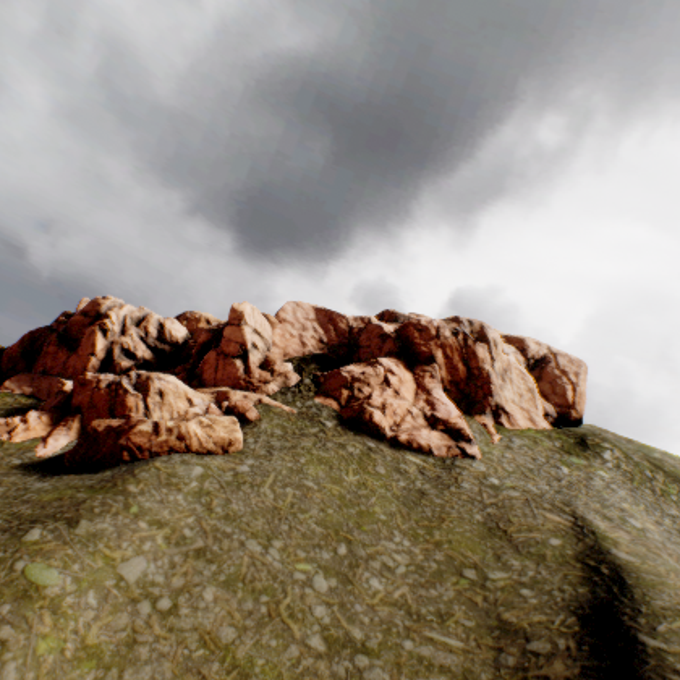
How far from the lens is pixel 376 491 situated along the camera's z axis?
116 ft

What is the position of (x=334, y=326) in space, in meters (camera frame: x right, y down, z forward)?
(-0.73, -1.22, 58.68)

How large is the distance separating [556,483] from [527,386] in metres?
17.1

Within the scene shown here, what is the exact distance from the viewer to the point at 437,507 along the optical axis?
1384 inches

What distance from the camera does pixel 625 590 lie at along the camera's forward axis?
82.0 feet

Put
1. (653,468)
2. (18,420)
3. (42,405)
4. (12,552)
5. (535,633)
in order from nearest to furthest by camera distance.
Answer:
(12,552) < (535,633) < (18,420) < (42,405) < (653,468)

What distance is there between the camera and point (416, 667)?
20727mm

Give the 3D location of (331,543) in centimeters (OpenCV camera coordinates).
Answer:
(-53, 1158, 2851)

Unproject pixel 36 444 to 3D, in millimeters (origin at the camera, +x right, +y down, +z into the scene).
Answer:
(-22233, 7819, 36838)

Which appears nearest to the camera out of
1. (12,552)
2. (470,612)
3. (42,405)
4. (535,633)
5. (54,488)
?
(12,552)

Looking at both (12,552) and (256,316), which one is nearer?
(12,552)

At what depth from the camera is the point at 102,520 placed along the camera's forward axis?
80.2 ft

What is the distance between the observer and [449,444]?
146ft

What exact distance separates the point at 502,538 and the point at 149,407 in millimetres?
27727

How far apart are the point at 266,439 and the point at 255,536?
11551 millimetres

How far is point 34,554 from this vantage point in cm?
2112

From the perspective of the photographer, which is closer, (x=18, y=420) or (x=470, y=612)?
(x=470, y=612)

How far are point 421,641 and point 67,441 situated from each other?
29304 mm

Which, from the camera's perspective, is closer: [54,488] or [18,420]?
[54,488]

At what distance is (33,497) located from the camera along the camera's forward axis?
2638 cm

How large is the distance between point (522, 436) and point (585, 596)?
90.5ft

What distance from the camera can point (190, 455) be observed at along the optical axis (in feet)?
108

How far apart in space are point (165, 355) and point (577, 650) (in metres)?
47.2
